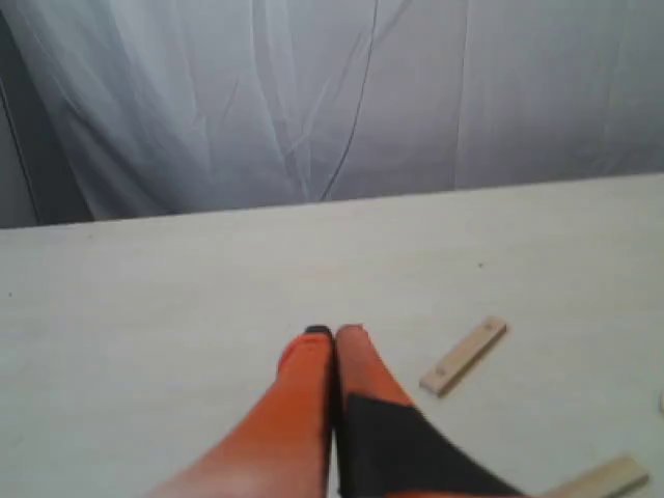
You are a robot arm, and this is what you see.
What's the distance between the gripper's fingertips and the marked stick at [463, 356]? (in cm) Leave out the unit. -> 32.9
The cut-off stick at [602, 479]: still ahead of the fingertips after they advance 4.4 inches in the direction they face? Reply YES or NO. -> YES
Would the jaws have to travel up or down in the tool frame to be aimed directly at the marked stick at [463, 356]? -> down
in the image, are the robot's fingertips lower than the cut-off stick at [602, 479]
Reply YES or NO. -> NO
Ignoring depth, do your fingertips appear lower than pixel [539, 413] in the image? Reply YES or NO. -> NO
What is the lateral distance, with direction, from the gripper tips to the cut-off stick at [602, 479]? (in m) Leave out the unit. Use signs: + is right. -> 0.168
